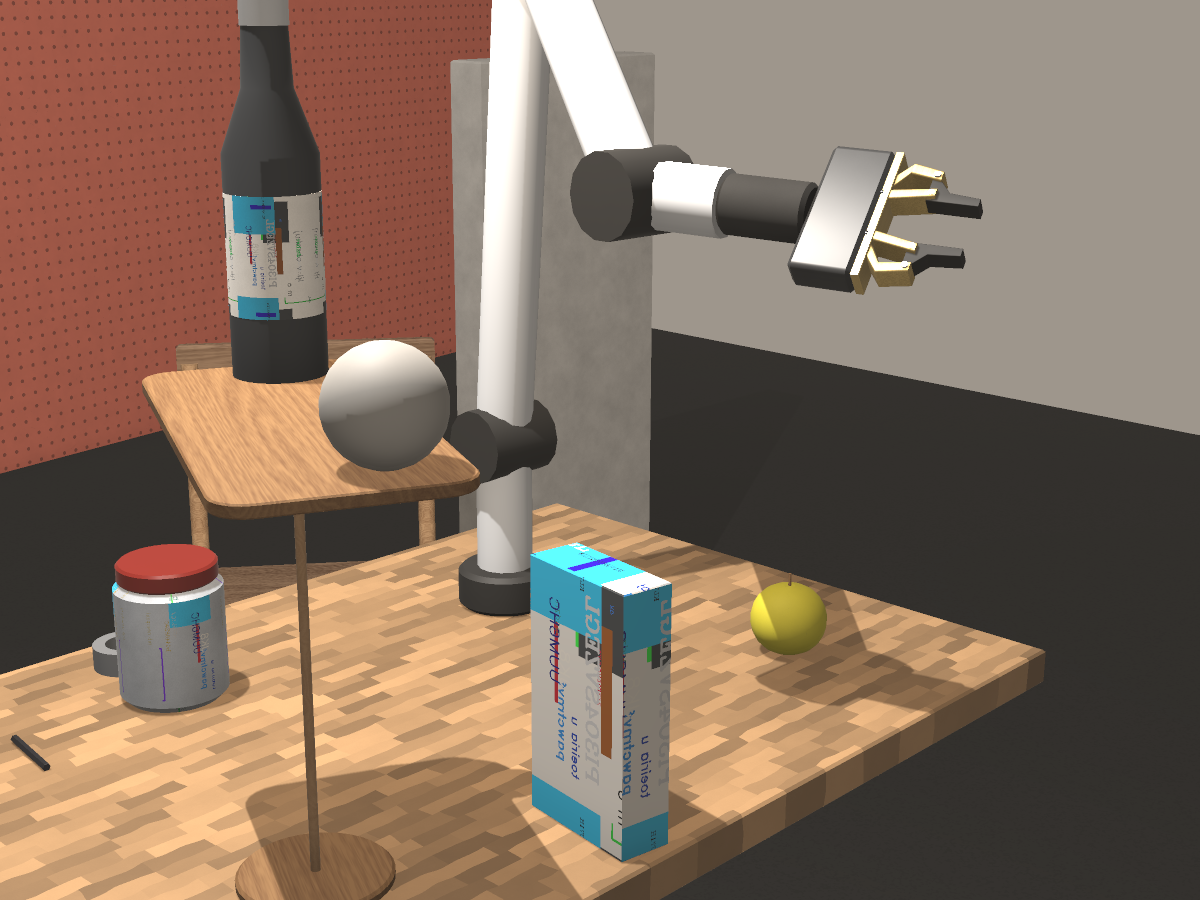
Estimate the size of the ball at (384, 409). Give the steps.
Physical size ≈ 6.5 cm
Endpoints: (384, 340), (384, 470)
Apparent size = 470 − 340 = 130 px
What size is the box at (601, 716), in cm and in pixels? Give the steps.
Physical size ≈ 18.8 cm
Endpoints: (601, 553), (601, 848)
Apparent size = 848 − 553 = 295 px
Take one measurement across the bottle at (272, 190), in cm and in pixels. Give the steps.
Physical size ≈ 5.9 cm
Endpoints: (222, 194), (320, 188)
Apparent size = √((320 − 222)² + (194 − 188)²) = 98 px
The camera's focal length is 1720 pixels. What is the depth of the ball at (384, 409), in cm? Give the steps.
Depth = focal length × physical size / apparent size = 1720 × 6.5 / 130 = 86.0 cm
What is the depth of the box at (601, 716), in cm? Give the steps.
Depth = focal length × physical size / apparent size = 1720 × 18.8 / 295 = 109.6 cm
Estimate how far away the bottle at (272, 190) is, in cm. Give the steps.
Depth = focal length × physical size / apparent size = 1720 × 5.9 / 98 = 103.6 cm
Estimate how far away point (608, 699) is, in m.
1.059
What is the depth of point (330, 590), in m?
1.541
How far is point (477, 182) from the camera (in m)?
3.110
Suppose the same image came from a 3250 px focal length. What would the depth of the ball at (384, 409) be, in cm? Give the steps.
Depth = focal length × physical size / apparent size = 3250 × 6.5 / 130 = 162.5 cm
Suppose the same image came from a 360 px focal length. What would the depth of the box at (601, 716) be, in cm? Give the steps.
Depth = focal length × physical size / apparent size = 360 × 18.8 / 295 = 22.9 cm
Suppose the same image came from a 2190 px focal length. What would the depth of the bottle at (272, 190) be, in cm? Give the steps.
Depth = focal length × physical size / apparent size = 2190 × 5.9 / 98 = 131.8 cm
